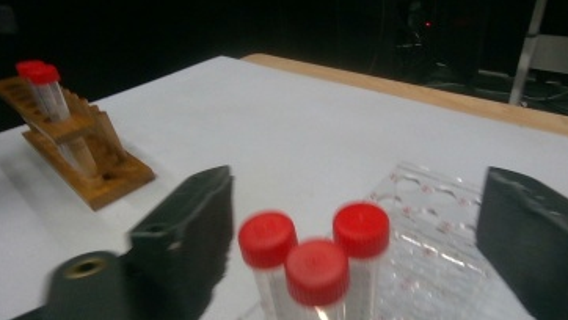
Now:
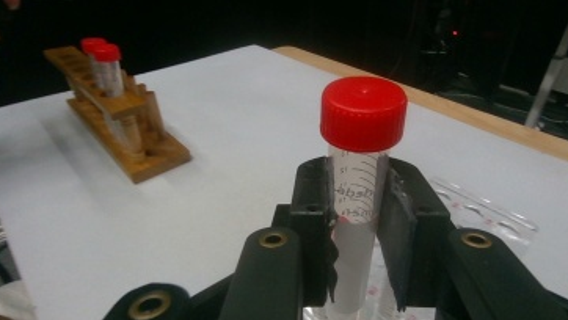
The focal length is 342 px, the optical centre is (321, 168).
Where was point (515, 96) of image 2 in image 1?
[495, 79]
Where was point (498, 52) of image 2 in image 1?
[472, 37]
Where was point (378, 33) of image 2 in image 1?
[351, 33]
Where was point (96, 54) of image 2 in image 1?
[33, 77]
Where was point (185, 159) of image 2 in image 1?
[147, 178]
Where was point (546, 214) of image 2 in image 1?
hidden
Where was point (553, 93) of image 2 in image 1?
[531, 71]
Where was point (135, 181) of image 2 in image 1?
[94, 207]
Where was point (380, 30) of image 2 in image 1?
[352, 30]
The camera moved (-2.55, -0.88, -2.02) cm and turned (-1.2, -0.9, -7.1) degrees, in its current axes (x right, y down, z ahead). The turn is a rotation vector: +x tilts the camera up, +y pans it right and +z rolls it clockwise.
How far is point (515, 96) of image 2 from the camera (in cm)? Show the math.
In image 1: (495, 79)
Lens distortion: small
With the camera's turn undone = (495, 79) rotated by (1.2, 0.9, 7.1) degrees = (513, 93)
Parallax in y = 93 − 96 = -3 px, too small to triangulate
Estimated depth ≈ 205.3 cm
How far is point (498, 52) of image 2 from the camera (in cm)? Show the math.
In image 1: (472, 37)
Lens distortion: small
With the camera's turn undone = (472, 37) rotated by (1.2, 0.9, 7.1) degrees = (495, 48)
Parallax in y = 48 − 52 = -4 px, too small to triangulate
Estimated depth ≈ 163.4 cm
